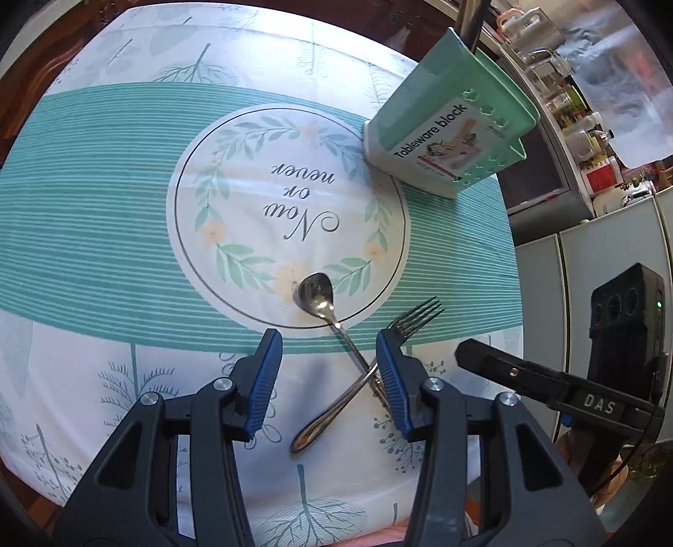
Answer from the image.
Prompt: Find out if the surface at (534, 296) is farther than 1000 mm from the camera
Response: nope

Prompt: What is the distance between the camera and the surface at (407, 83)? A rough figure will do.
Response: 183 mm

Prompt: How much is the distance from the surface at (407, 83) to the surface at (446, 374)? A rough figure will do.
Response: 284 mm

